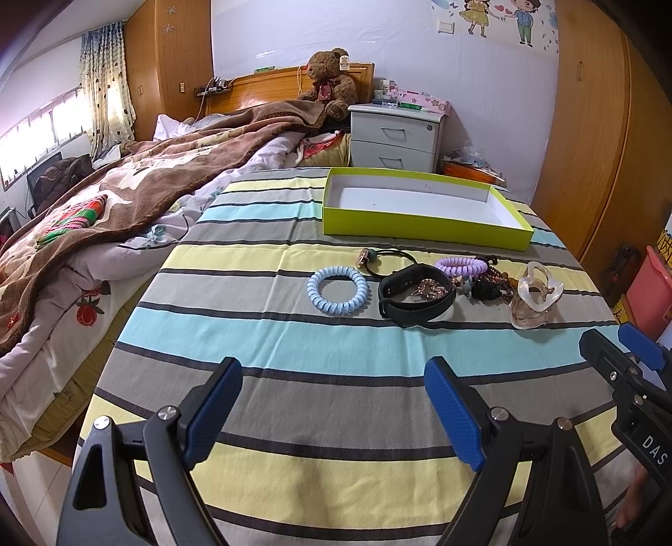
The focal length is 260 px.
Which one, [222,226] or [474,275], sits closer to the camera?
[474,275]

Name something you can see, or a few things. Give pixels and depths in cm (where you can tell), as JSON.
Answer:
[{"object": "empty lime-green box", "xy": [420, 229], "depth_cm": 27.3}, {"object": "teddy bear", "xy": [330, 84], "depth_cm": 99.1}, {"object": "brown blanket", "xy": [139, 185], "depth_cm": 61.7}, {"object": "purple coil band", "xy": [460, 265]}, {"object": "light blue coil band", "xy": [338, 289]}, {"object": "black wristband", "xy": [415, 296], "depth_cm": 22.0}]

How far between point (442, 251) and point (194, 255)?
28.3 cm

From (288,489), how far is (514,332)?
0.710 feet

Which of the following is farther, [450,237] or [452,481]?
[450,237]

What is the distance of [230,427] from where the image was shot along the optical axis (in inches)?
5.40

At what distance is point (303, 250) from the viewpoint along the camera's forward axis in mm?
266

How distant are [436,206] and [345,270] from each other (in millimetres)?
207

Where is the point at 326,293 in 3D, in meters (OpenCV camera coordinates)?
(-0.005, 0.004, 0.225)

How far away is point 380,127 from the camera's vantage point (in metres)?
0.930

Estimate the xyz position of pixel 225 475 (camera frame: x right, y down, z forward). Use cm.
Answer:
(-6.3, 11.0, 11.4)

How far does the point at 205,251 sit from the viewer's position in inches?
10.68

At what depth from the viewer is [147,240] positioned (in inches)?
16.71

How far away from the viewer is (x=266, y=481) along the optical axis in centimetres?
11.4

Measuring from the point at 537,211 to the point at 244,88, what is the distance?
6.895 feet

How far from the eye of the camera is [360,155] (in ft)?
3.474

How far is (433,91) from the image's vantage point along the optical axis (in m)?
1.037
